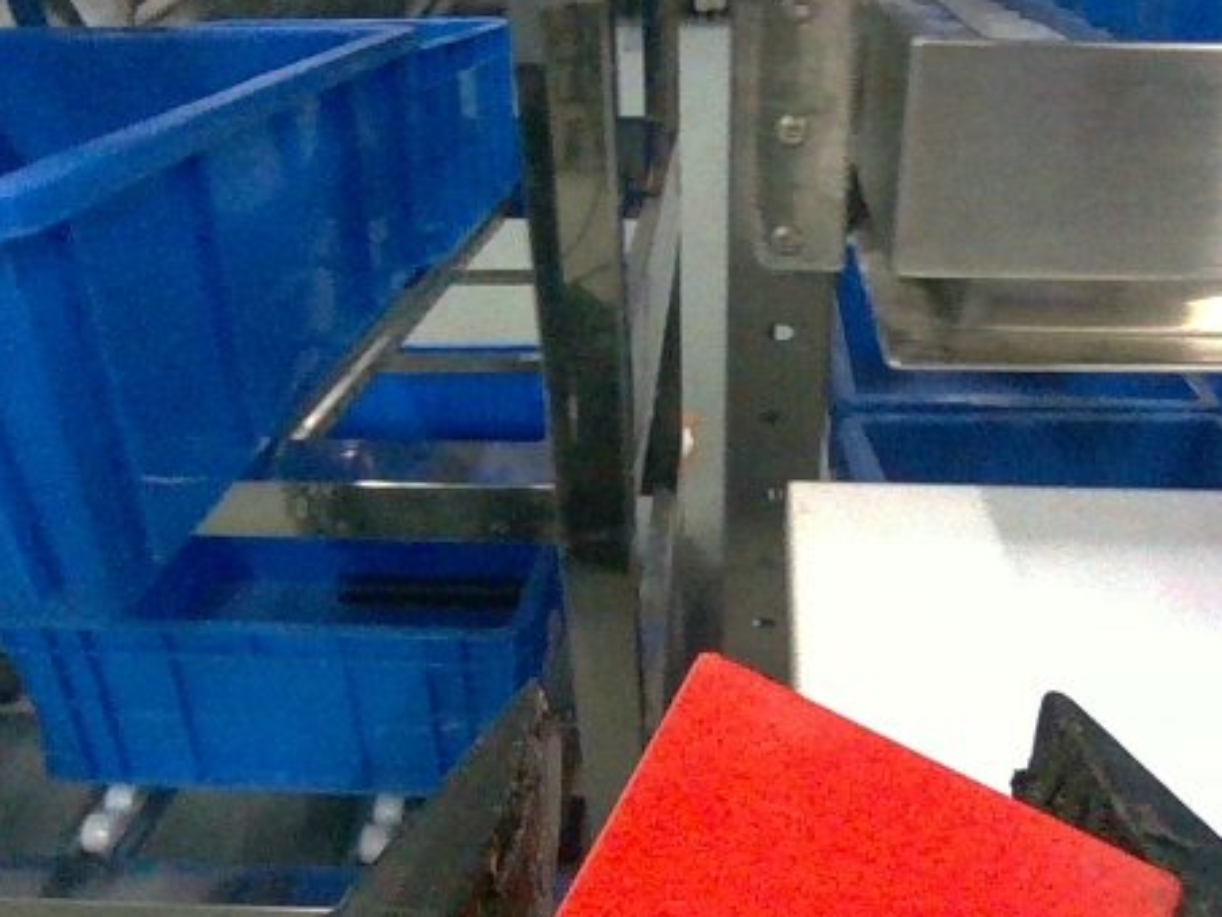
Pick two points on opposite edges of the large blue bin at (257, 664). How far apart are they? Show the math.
True span ~ 40.7 cm
Opposite edges: (11, 658), (537, 671)
Span in the image = sqrt((537 - 11)**2 + (671 - 658)**2) = 526 px
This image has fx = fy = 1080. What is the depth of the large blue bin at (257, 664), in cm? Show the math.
Depth = focal length * true span / span in the image = 1080 * 40.7 / 526 = 83.6 cm
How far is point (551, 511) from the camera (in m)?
0.554
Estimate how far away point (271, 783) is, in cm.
87.8
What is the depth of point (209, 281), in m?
0.476
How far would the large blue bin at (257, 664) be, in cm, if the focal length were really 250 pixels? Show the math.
Depth = focal length * true span / span in the image = 250 * 40.7 / 526 = 19.3 cm
